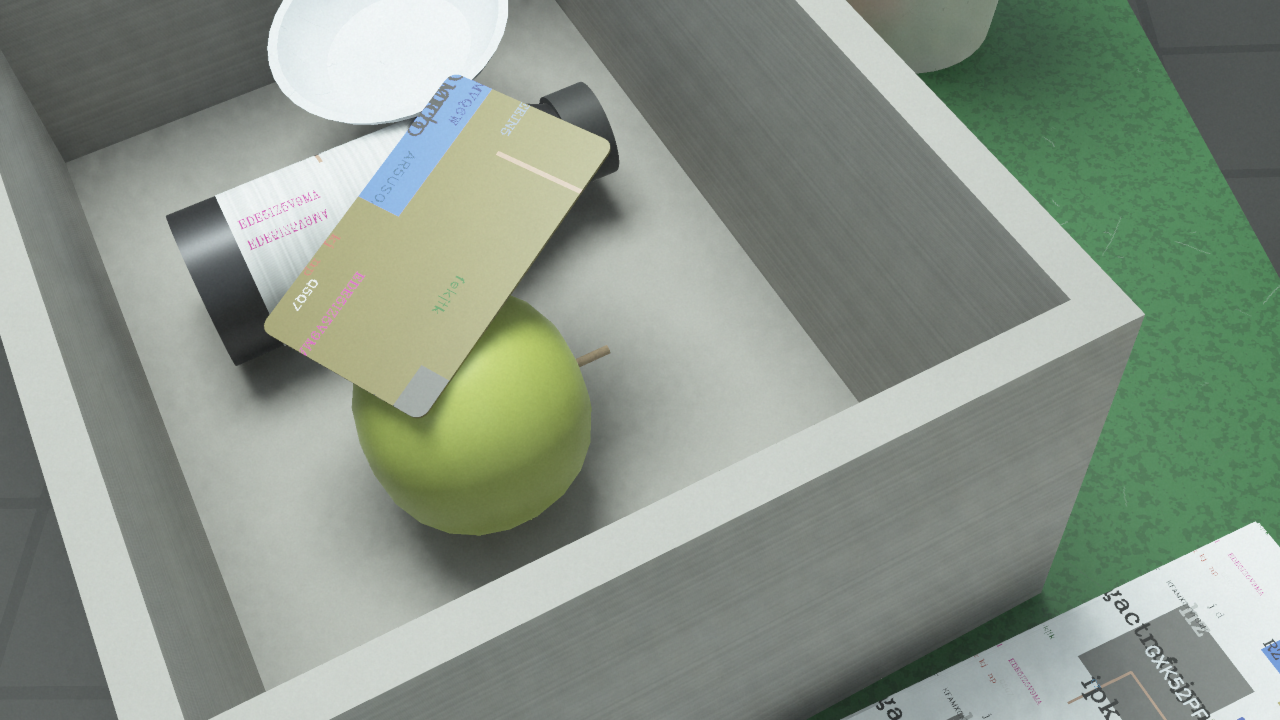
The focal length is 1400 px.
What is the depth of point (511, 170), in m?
0.36
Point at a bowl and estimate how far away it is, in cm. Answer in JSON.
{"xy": [379, 53], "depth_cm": 44.0}
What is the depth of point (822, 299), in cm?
39.5
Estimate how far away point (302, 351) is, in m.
0.35
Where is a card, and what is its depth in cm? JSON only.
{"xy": [437, 243], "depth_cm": 35.5}
